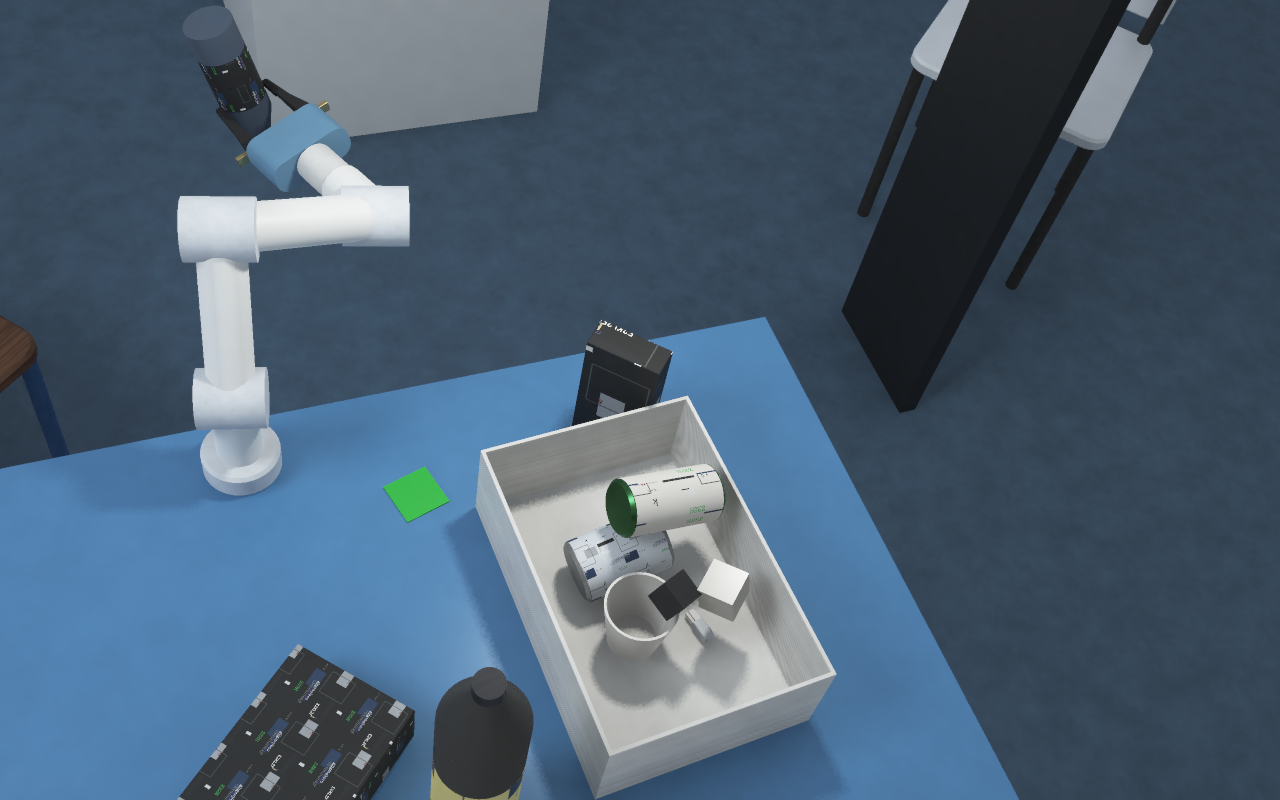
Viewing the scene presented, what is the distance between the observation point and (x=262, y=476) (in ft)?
5.050

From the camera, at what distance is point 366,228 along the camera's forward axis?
4.880 ft

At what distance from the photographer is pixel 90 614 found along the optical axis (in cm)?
144.1

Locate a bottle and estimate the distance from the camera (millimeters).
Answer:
[228, 67], 1587 millimeters

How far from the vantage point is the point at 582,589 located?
1506 mm

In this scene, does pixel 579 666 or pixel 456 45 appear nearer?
pixel 579 666

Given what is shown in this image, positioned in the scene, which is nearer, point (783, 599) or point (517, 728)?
point (517, 728)

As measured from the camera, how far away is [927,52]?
278.2cm

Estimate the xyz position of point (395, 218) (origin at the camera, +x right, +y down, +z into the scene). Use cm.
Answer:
(-27.4, -20.4, 149.3)

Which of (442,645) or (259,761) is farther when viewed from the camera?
(442,645)

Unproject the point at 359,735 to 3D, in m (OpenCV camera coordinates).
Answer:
(-0.282, 0.337, 1.339)

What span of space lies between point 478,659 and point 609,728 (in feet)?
0.538

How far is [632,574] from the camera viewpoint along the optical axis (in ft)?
4.847

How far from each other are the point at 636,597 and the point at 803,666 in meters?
0.201

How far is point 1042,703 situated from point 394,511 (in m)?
1.402

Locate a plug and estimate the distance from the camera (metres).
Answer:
(699, 626), 1.523 metres

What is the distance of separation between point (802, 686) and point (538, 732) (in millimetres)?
290

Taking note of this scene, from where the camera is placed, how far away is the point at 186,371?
2.589 meters

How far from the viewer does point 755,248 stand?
3014 mm
